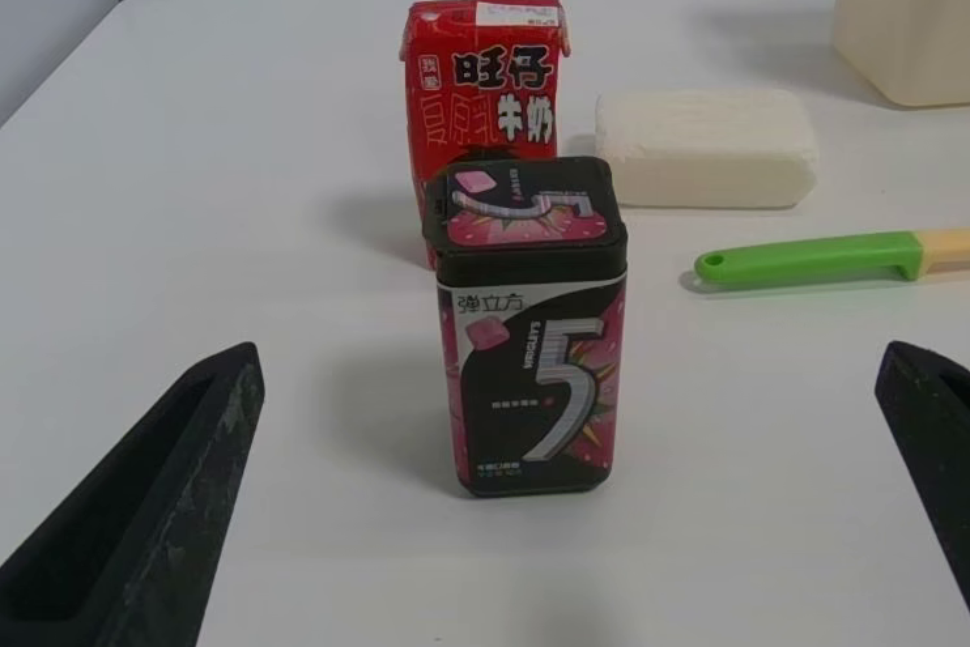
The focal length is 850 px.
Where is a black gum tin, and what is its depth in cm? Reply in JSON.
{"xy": [528, 330], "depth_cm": 18.3}
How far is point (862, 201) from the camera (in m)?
0.329
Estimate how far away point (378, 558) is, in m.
0.208
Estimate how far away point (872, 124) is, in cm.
37.7
